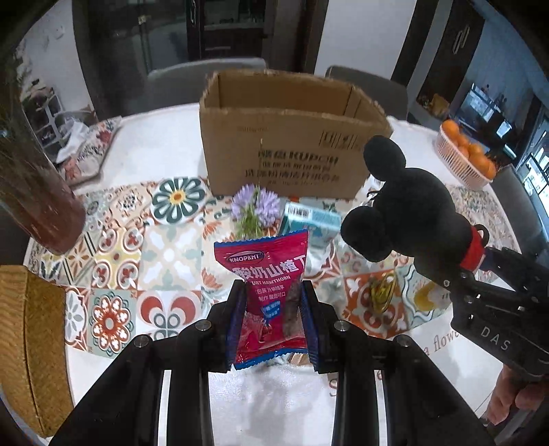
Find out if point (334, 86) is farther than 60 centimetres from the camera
no

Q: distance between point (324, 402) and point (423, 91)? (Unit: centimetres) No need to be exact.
307 centimetres

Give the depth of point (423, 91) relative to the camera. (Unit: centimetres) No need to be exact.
166 centimetres

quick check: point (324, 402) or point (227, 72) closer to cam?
point (324, 402)

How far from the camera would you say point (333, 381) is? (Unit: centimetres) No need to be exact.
20 centimetres

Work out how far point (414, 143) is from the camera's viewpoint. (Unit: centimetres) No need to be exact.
49 centimetres

